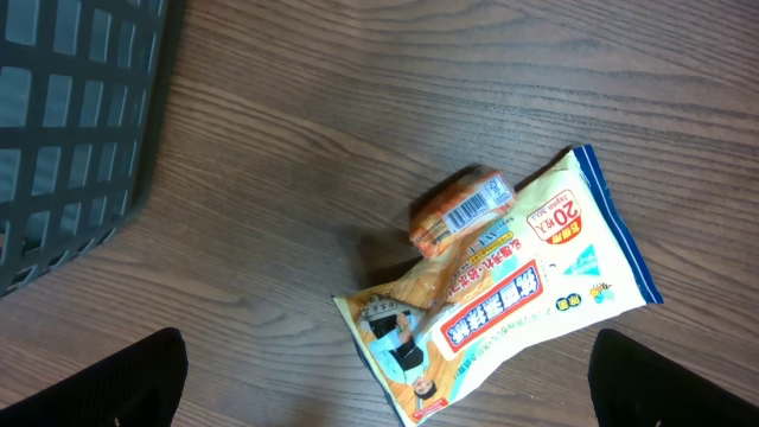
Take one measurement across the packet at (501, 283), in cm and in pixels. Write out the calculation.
Real span ≈ 22.1 cm
Endpoints: (359, 355), (623, 223)
Span in pixels = √((623 − 359)² + (355 − 223)²) = 295 px
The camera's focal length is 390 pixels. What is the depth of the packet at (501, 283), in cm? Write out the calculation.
Distance = focal length × real span ÷ span in pixels = 390 × 22.1 ÷ 295 = 29.2 cm
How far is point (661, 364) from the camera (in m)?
0.072
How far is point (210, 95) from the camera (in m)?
0.302
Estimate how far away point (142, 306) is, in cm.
34.2
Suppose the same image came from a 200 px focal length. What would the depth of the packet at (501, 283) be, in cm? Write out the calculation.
Distance = focal length × real span ÷ span in pixels = 200 × 22.1 ÷ 295 = 15.0 cm
